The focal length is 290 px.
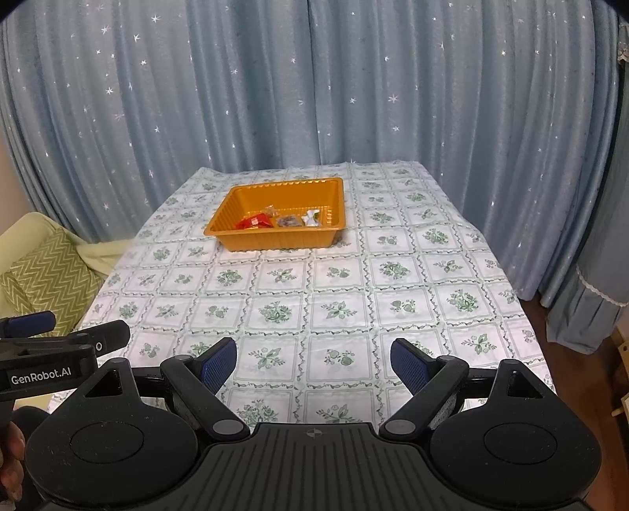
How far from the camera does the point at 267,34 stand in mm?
685

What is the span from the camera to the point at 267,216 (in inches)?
25.80

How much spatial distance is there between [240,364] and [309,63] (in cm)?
82.9

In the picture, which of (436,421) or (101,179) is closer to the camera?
(436,421)

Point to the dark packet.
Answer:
[289,221]

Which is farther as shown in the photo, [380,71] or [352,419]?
[380,71]

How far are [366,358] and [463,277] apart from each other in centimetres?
23.5

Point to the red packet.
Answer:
[254,222]

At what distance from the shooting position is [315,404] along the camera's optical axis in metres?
0.337

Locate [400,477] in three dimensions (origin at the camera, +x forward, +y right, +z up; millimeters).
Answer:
(42, 16, -37)

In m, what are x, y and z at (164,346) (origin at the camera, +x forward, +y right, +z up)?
(0.422, -0.241, -0.121)

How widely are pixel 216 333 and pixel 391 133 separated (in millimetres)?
811

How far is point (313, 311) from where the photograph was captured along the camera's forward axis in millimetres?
455

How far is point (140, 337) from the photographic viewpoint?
1.437 ft

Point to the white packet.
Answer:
(311, 218)

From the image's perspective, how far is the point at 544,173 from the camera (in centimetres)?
92.4

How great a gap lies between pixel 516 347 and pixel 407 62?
0.823 m

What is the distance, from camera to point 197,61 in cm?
72.8

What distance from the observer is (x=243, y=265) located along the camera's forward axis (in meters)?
0.561

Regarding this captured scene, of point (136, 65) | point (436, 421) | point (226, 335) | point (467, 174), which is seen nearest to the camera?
point (436, 421)
